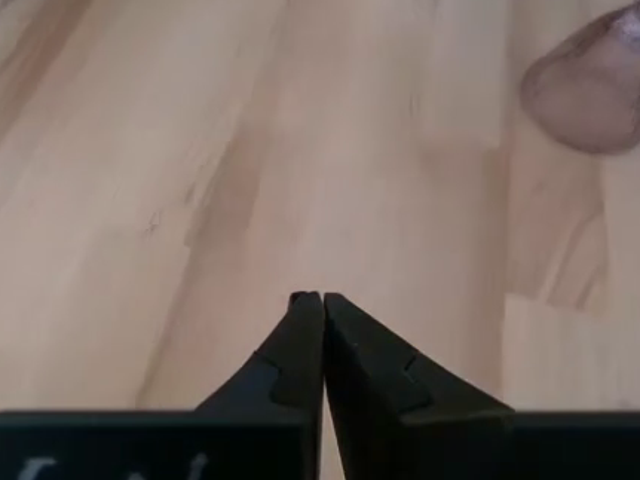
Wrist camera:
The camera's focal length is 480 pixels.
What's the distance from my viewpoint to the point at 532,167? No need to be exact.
About 25 centimeters from the camera.
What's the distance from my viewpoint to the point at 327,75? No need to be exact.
About 27 centimeters from the camera.
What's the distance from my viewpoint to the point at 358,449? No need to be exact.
About 8 centimeters from the camera.
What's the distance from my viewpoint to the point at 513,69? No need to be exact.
About 28 centimeters from the camera.
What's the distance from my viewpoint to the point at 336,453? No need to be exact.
About 18 centimeters from the camera.
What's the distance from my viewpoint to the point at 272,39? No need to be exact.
About 27 centimeters from the camera.
